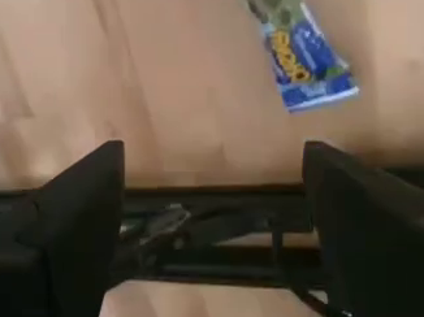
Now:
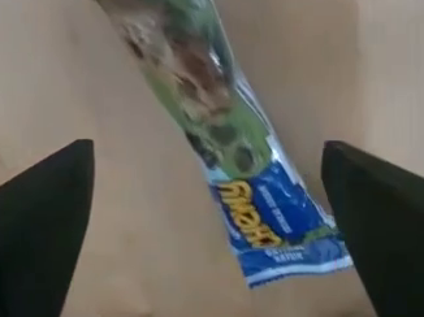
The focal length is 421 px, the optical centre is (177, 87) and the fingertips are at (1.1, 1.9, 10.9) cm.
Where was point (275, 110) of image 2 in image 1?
out of view
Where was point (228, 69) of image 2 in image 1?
out of view
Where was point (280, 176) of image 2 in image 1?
[308, 29]
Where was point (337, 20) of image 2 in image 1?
out of view
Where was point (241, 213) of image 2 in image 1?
[283, 55]
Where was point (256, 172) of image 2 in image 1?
[293, 25]
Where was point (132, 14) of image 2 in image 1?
out of view
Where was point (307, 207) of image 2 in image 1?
[326, 51]
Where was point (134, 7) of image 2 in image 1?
out of view
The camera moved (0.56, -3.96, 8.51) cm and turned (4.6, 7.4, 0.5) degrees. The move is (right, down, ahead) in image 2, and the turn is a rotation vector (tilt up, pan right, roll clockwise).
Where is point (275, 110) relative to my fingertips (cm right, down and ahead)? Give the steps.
In image 1: out of view, so can't triangulate
Depth ≈ 13.8 cm
Right of the camera = (x − centre x) × depth ÷ focal length = (275 − 177) × 13.8 ÷ 421 = 3.2 cm
Down from the camera = (y − centre y) × depth ÷ focal length = (110 − 87) × 13.8 ÷ 421 = 0.8 cm
From the fingertips = (right, down, depth) − fingertips = (3.2, 0.8, 13.8) − (1.1, 1.9, 10.9) = (2.1, -1.1, 2.9) cm
Between the fingers? no
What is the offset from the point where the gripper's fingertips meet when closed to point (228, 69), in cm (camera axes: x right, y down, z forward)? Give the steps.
In image 1: out of view, so can't triangulate
Depth ≈ 12.4 cm
Right of the camera = (x − centre x) × depth ÷ focal length = (228 − 177) × 12.4 ÷ 421 = 1.5 cm
Down from the camera = (y − centre y) × depth ÷ focal length = (69 − 87) × 12.4 ÷ 421 = -0.5 cm
From the fingertips = (right, down, depth) − fingertips = (1.5, -0.5, 12.4) − (1.1, 1.9, 10.9) = (0.4, -2.4, 1.5) cm
Between the fingers? no
